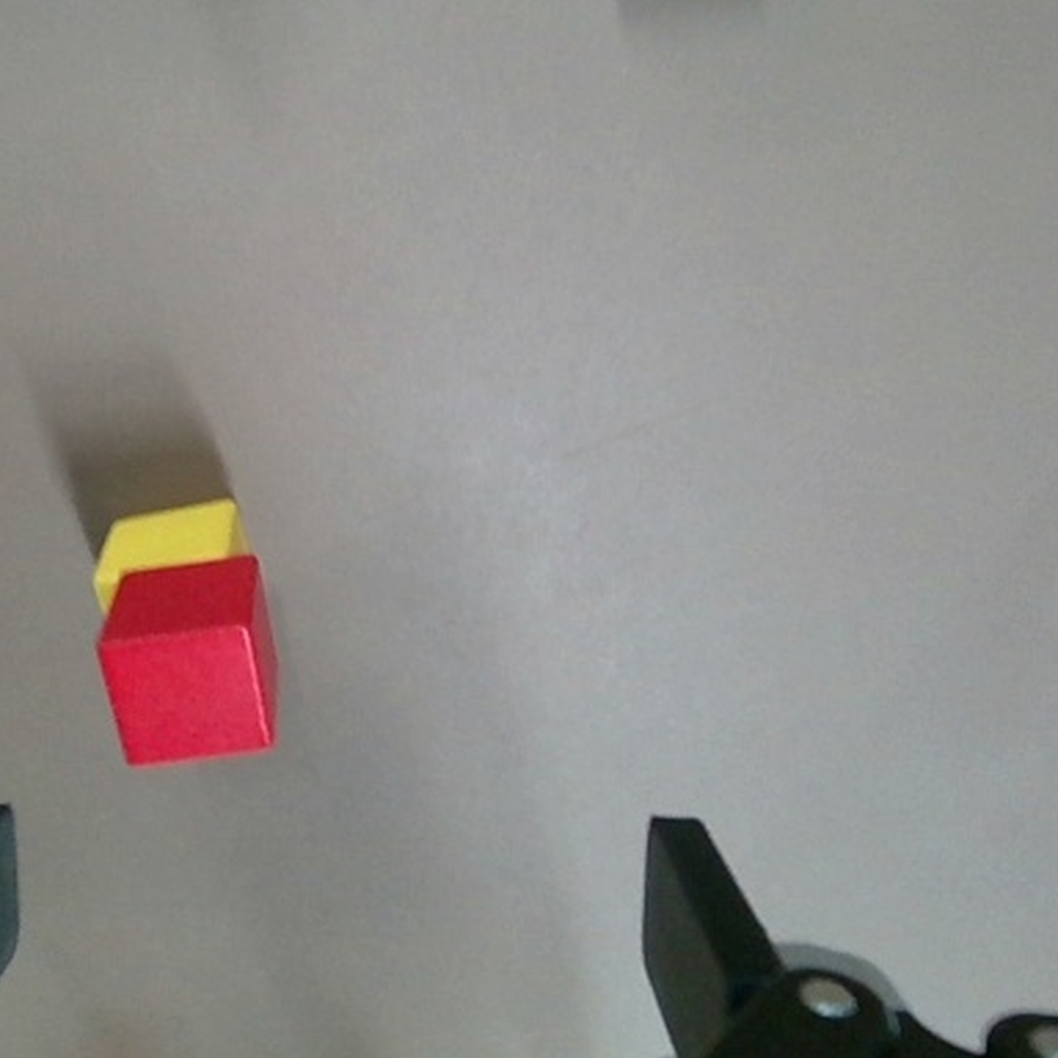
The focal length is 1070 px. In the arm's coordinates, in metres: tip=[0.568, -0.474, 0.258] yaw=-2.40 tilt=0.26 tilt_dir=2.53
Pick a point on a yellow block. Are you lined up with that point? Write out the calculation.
Yellow block: pixel (166, 544)
Going straight down, the gripper lands at: (328, 407)
Error right in the picture ≈ -0.063 m
Error up in the picture ≈ -0.042 m
Picture right, in the arm's axes = (cos(yaw), sin(yaw)) = (cos(-2.40), sin(-2.40)) = (-0.737, -0.675)
Picture up, in the arm's axes = (-sin(yaw), cos(yaw)) = (0.675, -0.737)
Move = error right × picture right + error up × picture up = -0.063 × (-0.737, -0.675) + (-0.042) × (0.675, -0.737) = (0.018, 0.073) m
Target = tip + move = (0.568, -0.474) + (0.018, 0.073) = (0.586, -0.401) m
Length of the move = √(0.018² + 0.073²) = 0.075 m
Lined up (within 0.02 m)? 0.075 ≥ 0.02, so no
